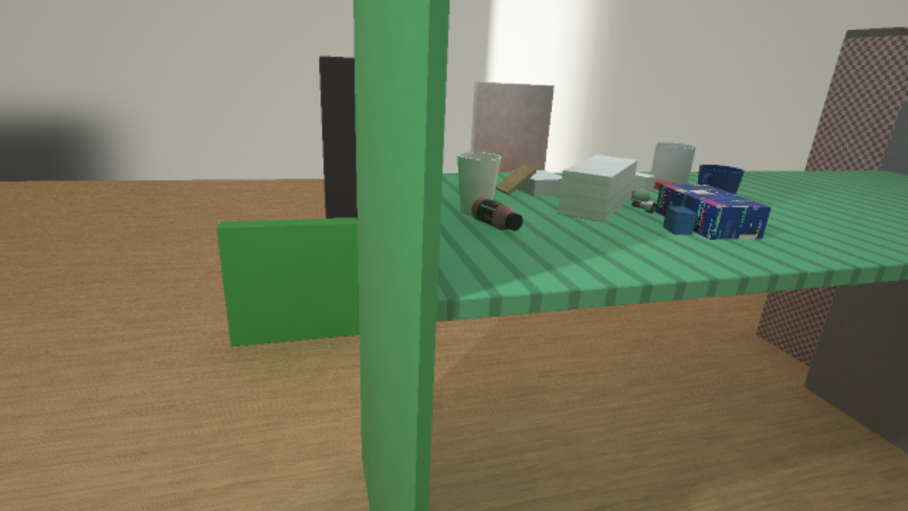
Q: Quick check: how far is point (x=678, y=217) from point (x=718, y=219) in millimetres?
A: Roughly 65mm
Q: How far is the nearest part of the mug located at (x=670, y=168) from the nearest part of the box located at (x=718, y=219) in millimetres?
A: Roughly 241mm
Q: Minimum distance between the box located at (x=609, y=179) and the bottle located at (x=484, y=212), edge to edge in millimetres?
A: Roughly 148mm
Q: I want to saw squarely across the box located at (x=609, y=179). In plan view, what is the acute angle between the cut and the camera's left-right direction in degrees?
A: Roughly 28 degrees
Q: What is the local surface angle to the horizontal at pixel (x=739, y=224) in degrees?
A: Roughly 90 degrees
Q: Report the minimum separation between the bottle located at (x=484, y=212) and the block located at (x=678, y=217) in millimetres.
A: Roughly 286mm
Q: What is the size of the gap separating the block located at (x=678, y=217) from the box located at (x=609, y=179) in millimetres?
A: Roughly 100mm
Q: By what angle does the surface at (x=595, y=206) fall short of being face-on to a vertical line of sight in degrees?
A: Roughly 90 degrees
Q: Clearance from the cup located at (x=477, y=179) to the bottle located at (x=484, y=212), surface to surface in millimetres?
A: Roughly 14mm
